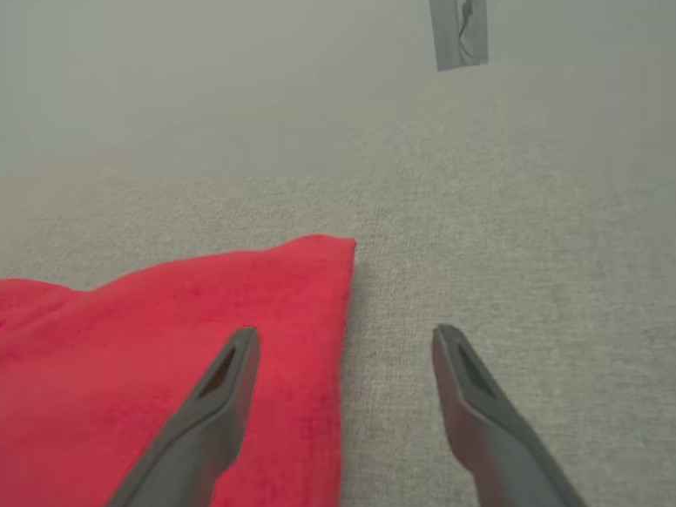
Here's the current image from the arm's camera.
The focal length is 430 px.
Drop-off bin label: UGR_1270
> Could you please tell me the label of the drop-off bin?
UGR_1270
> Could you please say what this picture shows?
A piece of red fabric lies on a grey textured surface, with two dark gripper fingers reaching in from the bottom edge.
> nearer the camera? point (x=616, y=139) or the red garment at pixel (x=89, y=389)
The red garment at pixel (x=89, y=389)
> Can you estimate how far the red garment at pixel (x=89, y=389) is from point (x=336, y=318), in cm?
9.4 centimetres
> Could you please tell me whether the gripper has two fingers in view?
Yes, it does.
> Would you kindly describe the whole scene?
A grey, finely textured surface fills most of the view, with a piece of red cloth lying at the lower left. Two dark gripper fingers extend in from the bottom, the left one in front of the cloth. At the top edge there is a small grey patch with a dark mark on it.
